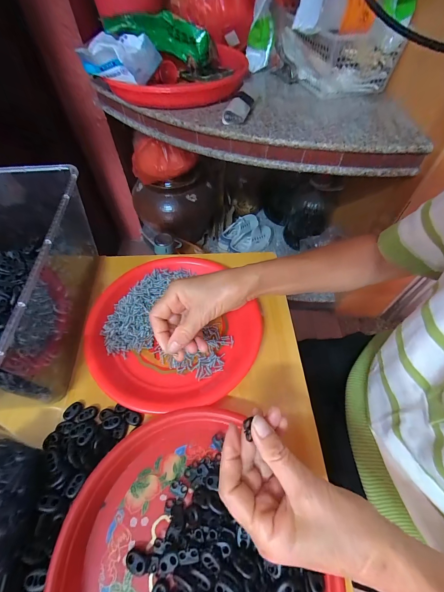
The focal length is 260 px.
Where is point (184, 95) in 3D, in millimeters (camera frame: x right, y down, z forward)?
(-78, -420, 545)

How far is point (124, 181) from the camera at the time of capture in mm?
1014

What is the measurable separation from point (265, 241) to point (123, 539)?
0.966 metres

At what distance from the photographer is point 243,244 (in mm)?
1022

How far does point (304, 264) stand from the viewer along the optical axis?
326 millimetres

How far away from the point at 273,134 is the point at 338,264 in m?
0.353

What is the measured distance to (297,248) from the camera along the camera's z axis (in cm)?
107.2

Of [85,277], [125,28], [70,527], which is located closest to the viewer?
[70,527]

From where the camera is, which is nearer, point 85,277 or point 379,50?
point 85,277

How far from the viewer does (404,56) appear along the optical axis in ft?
1.947

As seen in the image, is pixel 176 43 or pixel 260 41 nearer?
pixel 176 43

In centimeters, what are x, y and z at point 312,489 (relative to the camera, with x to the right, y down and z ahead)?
(6.3, 13.5, 18.2)

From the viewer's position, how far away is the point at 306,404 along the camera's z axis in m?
0.324

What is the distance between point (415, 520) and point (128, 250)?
4.399 feet

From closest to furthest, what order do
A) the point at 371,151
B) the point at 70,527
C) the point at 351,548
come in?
the point at 351,548 < the point at 70,527 < the point at 371,151

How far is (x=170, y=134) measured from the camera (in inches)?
23.93

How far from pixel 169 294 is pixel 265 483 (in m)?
0.198

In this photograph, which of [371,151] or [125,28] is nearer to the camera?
[371,151]

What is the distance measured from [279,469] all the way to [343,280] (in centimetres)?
24.3

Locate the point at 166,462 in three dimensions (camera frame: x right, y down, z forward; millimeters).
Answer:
(-59, 180, 281)

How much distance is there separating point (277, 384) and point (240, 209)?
951mm

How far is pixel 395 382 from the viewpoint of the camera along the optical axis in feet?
0.906

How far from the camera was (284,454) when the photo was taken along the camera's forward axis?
0.647ft
